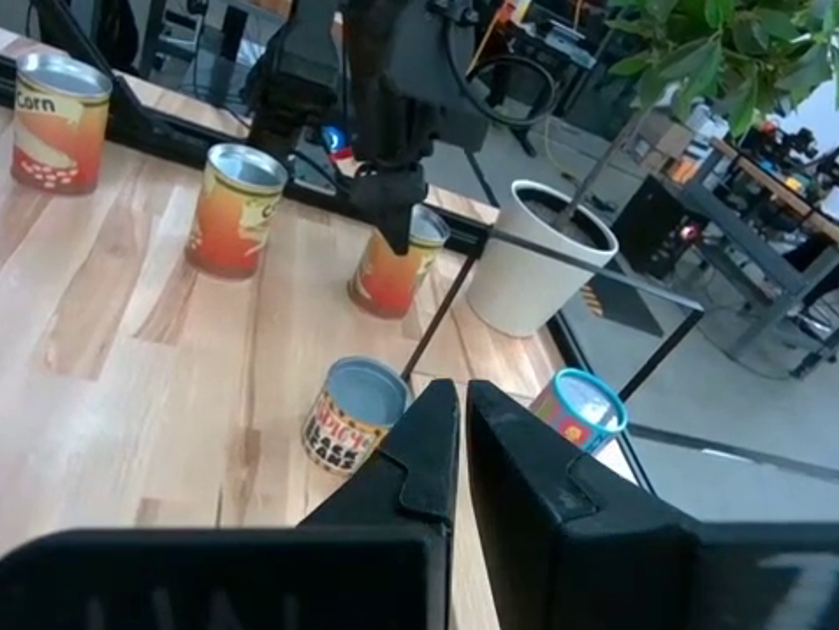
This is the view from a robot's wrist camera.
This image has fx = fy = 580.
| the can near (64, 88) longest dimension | 0.115 m. |
